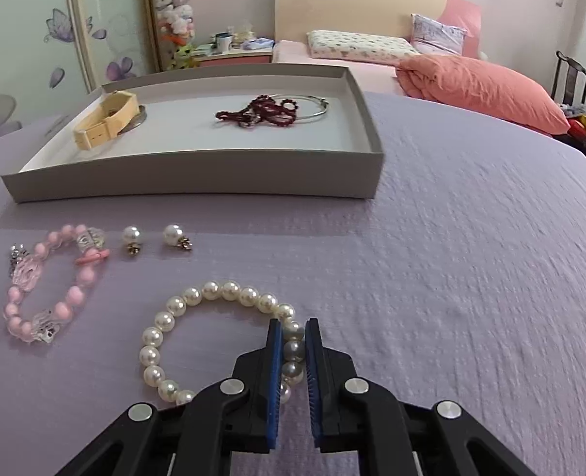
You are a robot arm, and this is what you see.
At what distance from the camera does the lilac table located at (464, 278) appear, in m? Its depth is about 0.148 m.
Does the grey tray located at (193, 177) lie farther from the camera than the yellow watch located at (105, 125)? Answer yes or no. no
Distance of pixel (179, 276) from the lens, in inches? It's about 5.8 in away.
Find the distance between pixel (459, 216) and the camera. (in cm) Roughly 18.1 cm.
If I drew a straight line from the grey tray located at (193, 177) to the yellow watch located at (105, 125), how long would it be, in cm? I get 13.8 cm.
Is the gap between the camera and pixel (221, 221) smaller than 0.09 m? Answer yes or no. no
